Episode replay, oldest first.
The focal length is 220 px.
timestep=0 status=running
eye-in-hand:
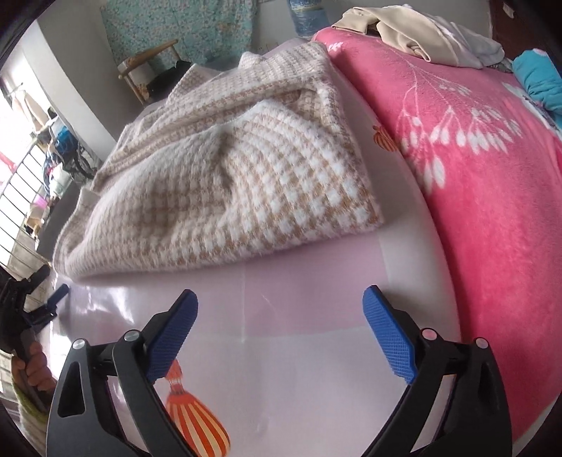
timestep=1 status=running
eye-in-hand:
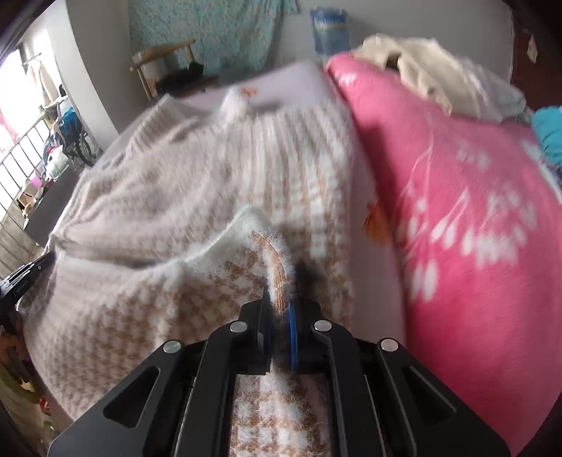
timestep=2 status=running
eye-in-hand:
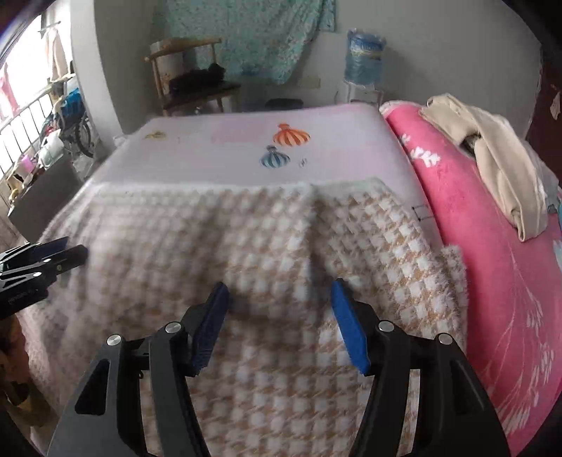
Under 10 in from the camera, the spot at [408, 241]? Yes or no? yes
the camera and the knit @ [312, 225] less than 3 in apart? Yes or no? no
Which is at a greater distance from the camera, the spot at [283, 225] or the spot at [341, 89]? the spot at [341, 89]
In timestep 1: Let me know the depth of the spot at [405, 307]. about 4.8 in
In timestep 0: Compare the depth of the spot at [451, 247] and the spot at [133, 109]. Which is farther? the spot at [133, 109]
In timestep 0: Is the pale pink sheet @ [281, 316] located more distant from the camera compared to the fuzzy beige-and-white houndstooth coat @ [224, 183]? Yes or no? no
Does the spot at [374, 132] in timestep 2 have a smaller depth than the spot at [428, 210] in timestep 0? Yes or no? no
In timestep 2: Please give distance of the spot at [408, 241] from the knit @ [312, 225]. about 2.8 in
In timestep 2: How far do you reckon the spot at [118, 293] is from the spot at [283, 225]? about 4.9 in
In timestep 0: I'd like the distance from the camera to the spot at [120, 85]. about 42.7 in
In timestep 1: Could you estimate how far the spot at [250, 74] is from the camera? about 52.4 in
